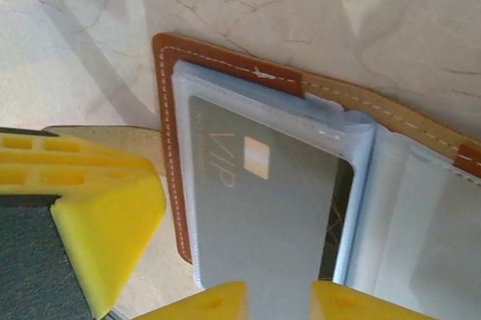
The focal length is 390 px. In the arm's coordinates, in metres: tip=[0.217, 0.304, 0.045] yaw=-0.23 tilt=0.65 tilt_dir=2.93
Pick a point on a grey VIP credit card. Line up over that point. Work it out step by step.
Grey VIP credit card: at (270, 197)
Spot straight below the gripper: (321, 256)
Offset right in the picture ≈ -0.016 m
Offset up in the picture ≈ 0.012 m
Picture right, in the arm's axes = (cos(yaw), sin(yaw)) = (cos(-0.23), sin(-0.23)) = (0.974, -0.228)
Picture up, in the arm's axes = (-sin(yaw), cos(yaw)) = (0.228, 0.974)
Move = offset right * picture right + offset up * picture up = -0.016 * (0.974, -0.228) + 0.012 * (0.228, 0.974) = (-0.013, 0.015) m
Goal = tip + move = (0.217, 0.304) + (-0.013, 0.015) = (0.204, 0.319) m
Distance to move = sqrt((-0.013)^2 + 0.015^2) = 0.01985 m
Lined up already (within 0.02 m)? 0.01985 < 0.02, so yes
